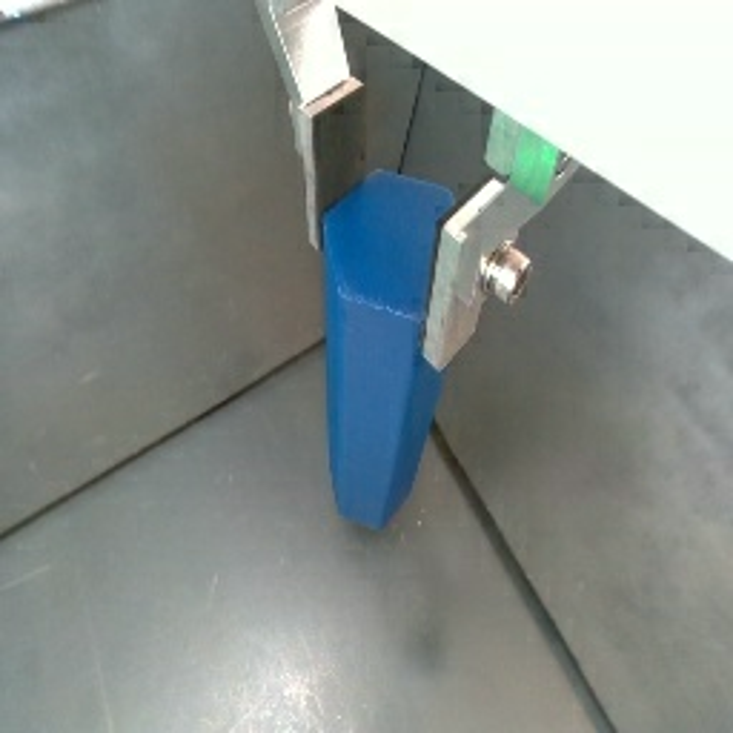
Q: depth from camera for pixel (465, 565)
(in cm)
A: 29.8 cm
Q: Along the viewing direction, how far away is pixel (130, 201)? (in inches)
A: 11.4 in
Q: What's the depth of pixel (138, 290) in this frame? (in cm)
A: 30.2 cm
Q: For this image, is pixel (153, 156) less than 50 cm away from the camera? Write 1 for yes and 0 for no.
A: 1
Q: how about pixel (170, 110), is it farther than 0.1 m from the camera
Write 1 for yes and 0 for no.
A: 1
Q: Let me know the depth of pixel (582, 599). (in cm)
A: 26.5 cm
